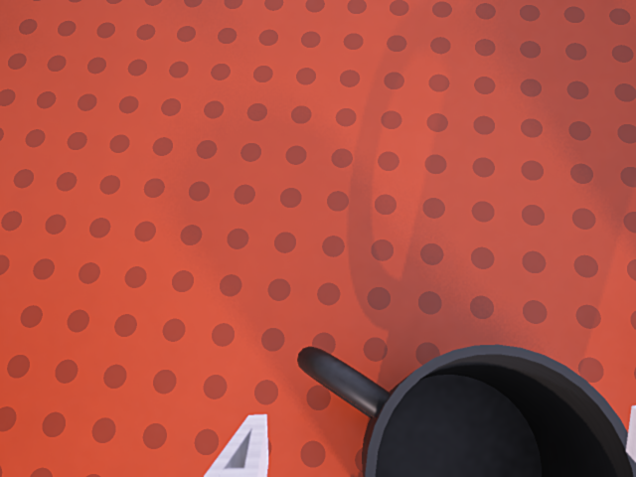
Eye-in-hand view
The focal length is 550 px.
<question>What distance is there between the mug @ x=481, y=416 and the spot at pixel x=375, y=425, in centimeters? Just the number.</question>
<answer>9.9</answer>
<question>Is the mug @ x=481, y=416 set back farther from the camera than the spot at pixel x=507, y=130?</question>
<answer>No.</answer>
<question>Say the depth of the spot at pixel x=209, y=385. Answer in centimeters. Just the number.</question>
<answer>26.4</answer>
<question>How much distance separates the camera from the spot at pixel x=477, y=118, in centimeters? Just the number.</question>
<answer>29.9</answer>
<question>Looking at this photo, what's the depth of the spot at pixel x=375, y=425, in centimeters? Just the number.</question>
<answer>17.0</answer>
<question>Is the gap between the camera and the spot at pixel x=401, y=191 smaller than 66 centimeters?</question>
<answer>Yes.</answer>
